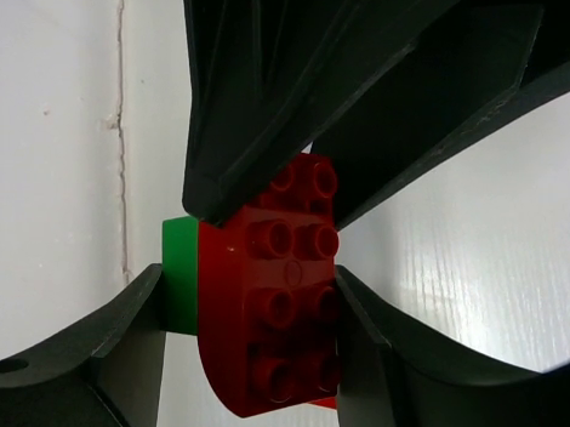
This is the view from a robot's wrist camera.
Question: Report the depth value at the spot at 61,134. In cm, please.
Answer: 32.7 cm

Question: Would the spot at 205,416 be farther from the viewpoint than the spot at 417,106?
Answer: Yes

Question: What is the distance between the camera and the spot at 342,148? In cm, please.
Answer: 13.2 cm

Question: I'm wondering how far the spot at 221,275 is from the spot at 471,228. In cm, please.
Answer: 20.4 cm

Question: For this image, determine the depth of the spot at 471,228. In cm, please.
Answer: 27.7 cm

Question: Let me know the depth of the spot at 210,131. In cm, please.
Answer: 10.5 cm

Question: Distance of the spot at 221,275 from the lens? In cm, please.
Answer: 11.2 cm

